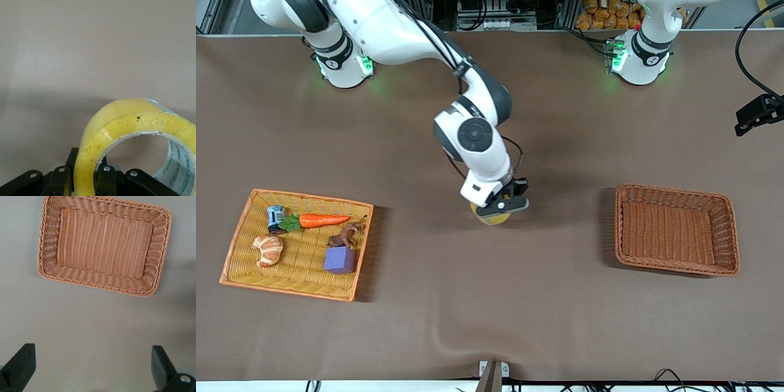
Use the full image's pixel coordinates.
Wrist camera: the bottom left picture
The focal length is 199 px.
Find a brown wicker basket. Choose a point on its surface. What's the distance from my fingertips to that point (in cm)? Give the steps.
Where the fingertips would meet: pixel (93, 356), depth: about 16.4 cm
Brown wicker basket: pixel (48, 233), depth: about 55.9 cm
Forward = object depth - fingertip depth = 55.9 - 16.4 = 39.5 cm
Right of the fingertips: about -15.2 cm
Down from the fingertips: about -19.6 cm
Distance = sqrt(forward^2 + right^2 + down^2) = sqrt(39.5^2 + (-15.2)^2 + (-19.6)^2) = 46.6 cm
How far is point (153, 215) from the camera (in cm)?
53.2
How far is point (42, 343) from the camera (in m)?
0.67
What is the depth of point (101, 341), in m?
0.66
